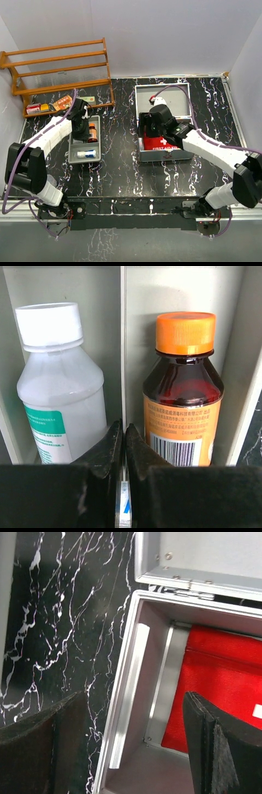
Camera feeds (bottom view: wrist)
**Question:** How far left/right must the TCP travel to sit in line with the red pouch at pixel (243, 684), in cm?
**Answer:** right: 9.9 cm

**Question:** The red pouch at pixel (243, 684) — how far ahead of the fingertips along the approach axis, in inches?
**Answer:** around 1.8 in

